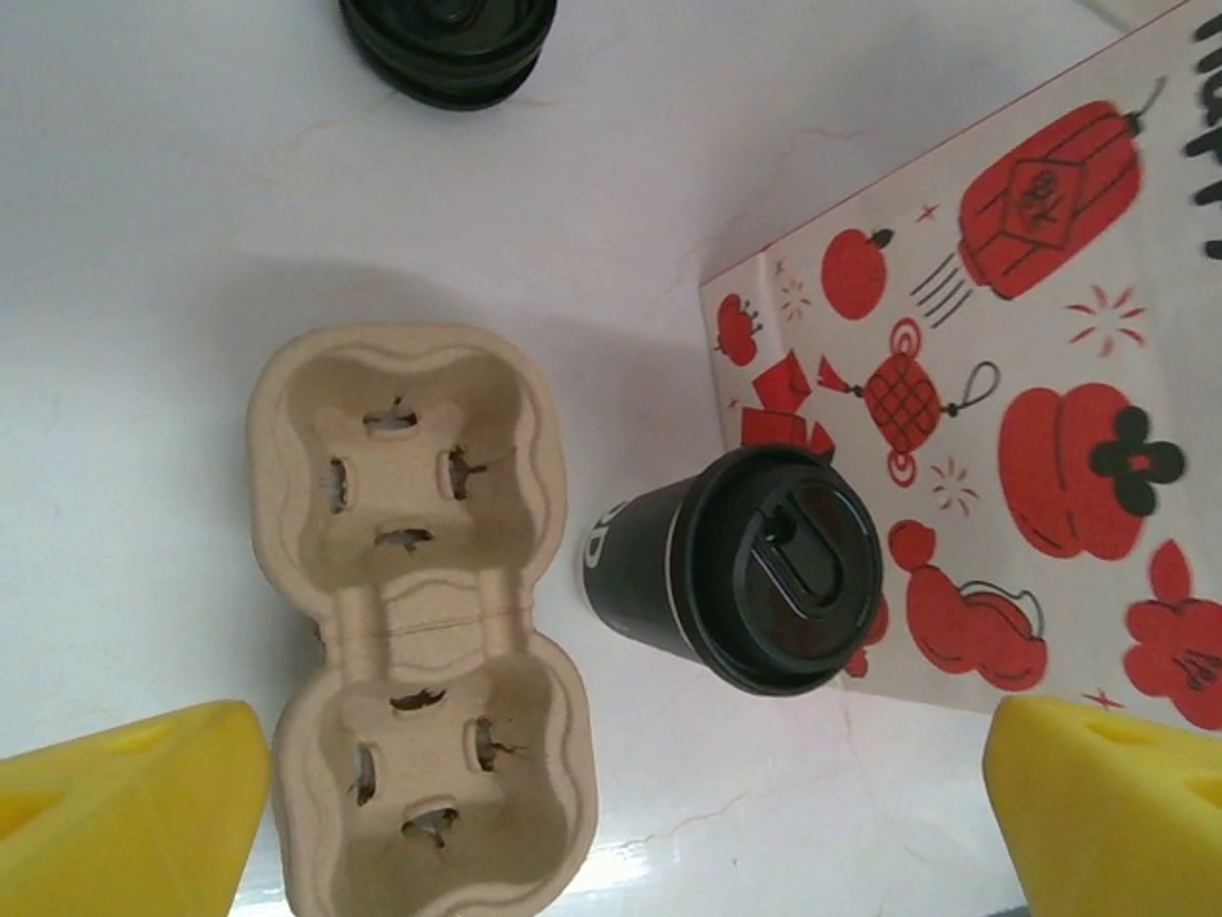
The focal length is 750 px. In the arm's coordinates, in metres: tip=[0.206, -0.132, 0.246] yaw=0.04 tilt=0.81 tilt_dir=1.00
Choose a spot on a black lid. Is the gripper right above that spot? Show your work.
Black lid: at (447, 52)
Going straight down, the gripper lands at: (342, 654)
Error right in the picture: about 0.028 m
Error up in the picture: about 0.236 m
Picture right, in the arm's axes = (cos(yaw), sin(yaw)) = (cos(0.04), sin(0.04)) = (0.999, 0.040)
Picture up, in the arm's axes = (-sin(yaw), cos(yaw)) = (-0.040, 0.999)
Move = error right * picture right + error up * picture up = 0.028 * (0.999, 0.040) + 0.236 * (-0.040, 0.999) = (0.019, 0.237) m
New position = tip + move = (0.206, -0.132) + (0.019, 0.237) = (0.225, 0.105) m
Distance to move = sqrt(0.019^2 + 0.237^2) = 0.238 m
Lined up (within 0.02 m)? 0.238 >= 0.02, so no
